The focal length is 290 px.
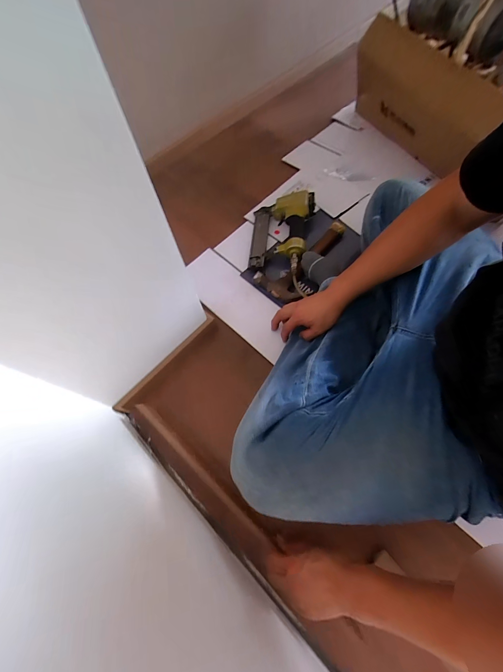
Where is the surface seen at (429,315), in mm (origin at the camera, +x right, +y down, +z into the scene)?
(295, -34, 479)

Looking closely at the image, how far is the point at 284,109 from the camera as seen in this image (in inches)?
44.47

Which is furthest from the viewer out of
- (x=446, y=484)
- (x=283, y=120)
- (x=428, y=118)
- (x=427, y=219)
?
(x=283, y=120)

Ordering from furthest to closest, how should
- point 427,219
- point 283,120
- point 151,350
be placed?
point 283,120 > point 151,350 > point 427,219

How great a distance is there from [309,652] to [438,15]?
141.1cm

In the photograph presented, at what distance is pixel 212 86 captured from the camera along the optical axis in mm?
898

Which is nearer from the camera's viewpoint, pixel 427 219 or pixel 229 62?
pixel 427 219

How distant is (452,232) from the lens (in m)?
0.465

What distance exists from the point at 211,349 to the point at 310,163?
699mm

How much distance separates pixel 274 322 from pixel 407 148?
72.4cm

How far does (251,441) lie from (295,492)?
0.269 ft

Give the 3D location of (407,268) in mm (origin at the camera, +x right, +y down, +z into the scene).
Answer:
(278, -121, 518)

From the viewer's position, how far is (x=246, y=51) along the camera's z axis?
0.865 m

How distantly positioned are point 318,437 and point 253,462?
0.094m

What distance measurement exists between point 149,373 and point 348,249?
61.4 cm

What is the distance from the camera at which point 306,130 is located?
1.278 metres

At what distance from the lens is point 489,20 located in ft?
2.223

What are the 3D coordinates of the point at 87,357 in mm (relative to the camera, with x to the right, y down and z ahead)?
(-317, 41, 561)

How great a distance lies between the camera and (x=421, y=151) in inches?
35.58

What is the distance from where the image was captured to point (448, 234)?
468 millimetres

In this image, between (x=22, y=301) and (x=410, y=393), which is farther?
(x=22, y=301)

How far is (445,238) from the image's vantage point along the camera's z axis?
1.555 ft

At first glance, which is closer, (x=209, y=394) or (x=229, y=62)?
(x=209, y=394)
